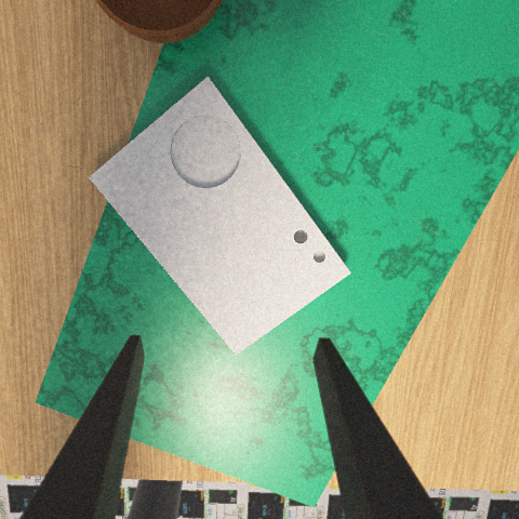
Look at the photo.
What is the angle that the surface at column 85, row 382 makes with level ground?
Around 0°.
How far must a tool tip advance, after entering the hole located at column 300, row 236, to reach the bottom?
Around 1.1 cm.
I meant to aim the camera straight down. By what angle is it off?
Around 13°.
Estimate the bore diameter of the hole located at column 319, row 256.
Around 0.9 cm.
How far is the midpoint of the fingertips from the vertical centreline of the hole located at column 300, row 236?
Around 5.9 cm.
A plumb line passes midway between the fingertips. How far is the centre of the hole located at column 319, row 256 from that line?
Around 7.2 cm.
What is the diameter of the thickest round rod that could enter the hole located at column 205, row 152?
Around 5.3 cm.
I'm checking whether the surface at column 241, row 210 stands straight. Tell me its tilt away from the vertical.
Around 90°.
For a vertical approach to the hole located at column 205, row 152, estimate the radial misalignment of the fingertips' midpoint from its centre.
Around 8.3 cm.
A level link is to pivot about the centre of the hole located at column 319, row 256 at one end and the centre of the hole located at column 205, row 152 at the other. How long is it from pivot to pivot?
Around 12.0 cm.
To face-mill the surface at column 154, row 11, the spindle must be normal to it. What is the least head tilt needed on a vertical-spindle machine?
Around 0°.
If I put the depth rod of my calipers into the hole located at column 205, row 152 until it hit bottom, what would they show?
Around 0.5 cm.
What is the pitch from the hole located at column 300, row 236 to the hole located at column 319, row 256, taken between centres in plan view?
Around 2.2 cm.
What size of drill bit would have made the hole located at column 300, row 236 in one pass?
Around 1.1 cm.
